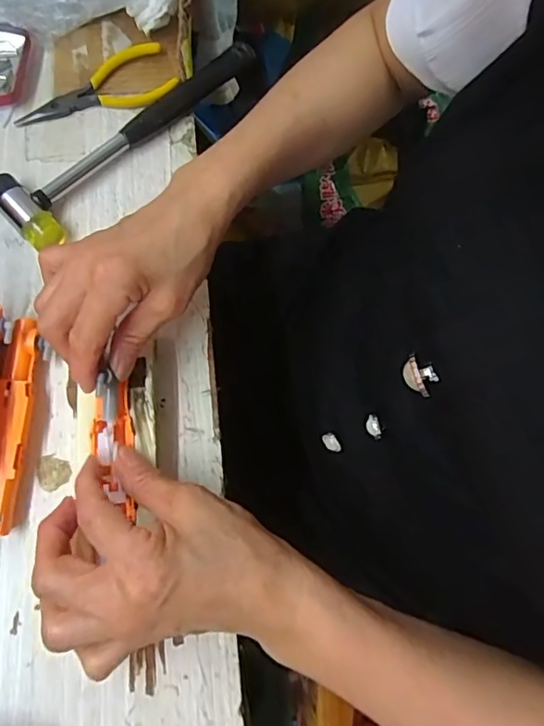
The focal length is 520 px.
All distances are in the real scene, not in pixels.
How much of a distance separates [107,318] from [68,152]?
0.183 m

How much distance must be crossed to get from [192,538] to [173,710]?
112mm

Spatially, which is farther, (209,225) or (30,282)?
(30,282)

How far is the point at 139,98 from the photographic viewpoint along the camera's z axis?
364mm

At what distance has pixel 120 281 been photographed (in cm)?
24.2

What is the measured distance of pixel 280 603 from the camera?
25.6 centimetres

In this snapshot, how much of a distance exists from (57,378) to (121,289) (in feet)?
0.359

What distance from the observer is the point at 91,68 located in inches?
14.43

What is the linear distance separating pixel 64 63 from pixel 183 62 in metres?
0.099

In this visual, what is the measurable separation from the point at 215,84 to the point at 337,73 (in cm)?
11.5

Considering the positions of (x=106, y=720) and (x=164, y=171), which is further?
(x=164, y=171)

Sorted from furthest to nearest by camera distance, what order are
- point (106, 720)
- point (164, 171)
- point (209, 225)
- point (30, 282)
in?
point (164, 171) → point (30, 282) → point (106, 720) → point (209, 225)

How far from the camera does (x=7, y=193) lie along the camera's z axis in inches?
12.37

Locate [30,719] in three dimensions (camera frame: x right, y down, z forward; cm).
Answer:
(-12.6, 17.5, 28.8)

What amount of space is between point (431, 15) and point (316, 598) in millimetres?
291

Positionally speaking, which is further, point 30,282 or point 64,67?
point 64,67

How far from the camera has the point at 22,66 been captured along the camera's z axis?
0.358 meters

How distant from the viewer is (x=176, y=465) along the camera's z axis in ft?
1.060

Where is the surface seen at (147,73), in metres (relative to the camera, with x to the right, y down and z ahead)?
(-0.100, -0.234, 0.375)

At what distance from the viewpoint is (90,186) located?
0.345 meters

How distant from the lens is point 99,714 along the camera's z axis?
0.966ft

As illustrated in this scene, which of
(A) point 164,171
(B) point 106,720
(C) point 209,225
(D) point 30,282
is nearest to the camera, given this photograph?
(C) point 209,225

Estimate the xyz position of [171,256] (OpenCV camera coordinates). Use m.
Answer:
(-0.052, -0.055, 0.255)
